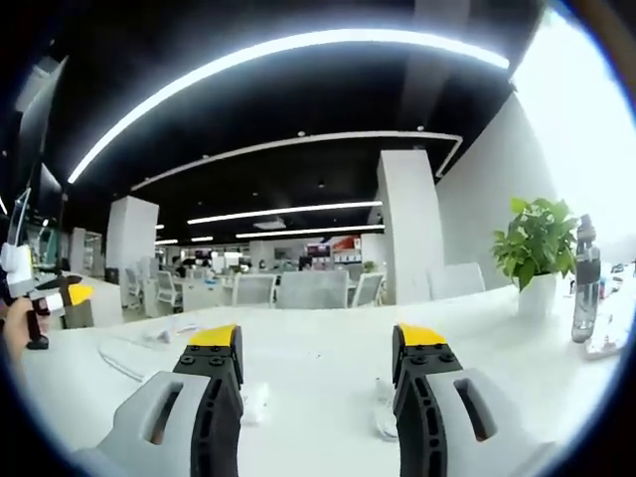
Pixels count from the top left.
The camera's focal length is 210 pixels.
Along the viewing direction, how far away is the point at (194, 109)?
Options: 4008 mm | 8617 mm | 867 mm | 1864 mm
1864 mm
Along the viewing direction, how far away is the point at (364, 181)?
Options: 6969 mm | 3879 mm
3879 mm
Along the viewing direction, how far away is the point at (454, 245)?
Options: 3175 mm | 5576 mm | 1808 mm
3175 mm
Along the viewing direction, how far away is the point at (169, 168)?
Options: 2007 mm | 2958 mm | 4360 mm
2958 mm
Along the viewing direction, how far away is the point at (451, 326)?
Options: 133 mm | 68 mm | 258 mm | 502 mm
502 mm
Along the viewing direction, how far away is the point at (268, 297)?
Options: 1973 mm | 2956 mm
1973 mm
